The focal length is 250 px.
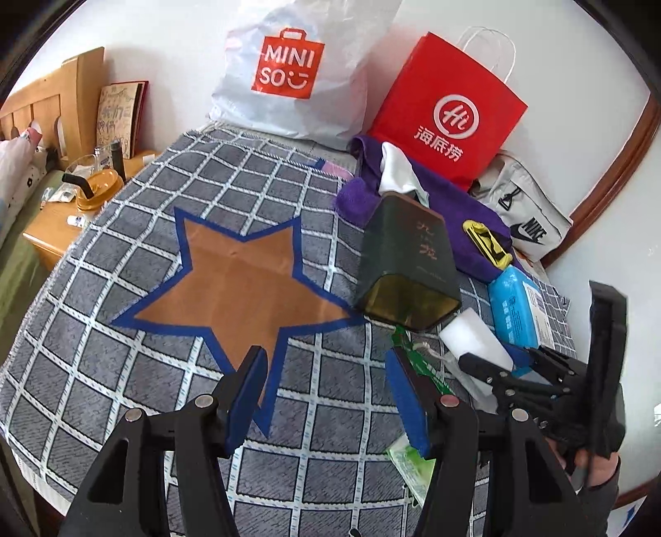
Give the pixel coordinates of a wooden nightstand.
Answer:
(62, 215)

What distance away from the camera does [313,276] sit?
0.741 ft

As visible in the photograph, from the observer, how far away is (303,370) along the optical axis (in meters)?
0.17

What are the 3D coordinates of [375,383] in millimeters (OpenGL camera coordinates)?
(39, -77, -191)

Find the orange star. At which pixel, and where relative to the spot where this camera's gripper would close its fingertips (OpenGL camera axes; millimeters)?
[244,285], offset (-65, 36, -64)

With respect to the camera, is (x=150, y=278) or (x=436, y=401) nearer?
(x=436, y=401)

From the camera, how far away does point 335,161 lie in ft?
1.19

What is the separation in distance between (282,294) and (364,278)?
0.233 feet

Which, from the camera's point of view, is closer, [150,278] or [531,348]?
[150,278]

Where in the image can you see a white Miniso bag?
(289,70)

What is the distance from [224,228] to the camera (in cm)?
21.6

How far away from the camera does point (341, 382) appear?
18.1cm

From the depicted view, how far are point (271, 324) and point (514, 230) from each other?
565 mm

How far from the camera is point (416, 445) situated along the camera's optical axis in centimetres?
6.8

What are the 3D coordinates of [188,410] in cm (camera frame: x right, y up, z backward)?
(-4.5, -4.0, -6.6)

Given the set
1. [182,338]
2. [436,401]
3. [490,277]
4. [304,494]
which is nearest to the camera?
[436,401]

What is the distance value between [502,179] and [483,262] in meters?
0.28

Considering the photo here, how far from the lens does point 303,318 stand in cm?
20.0

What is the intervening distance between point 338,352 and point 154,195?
234 mm

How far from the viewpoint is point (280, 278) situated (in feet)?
0.69
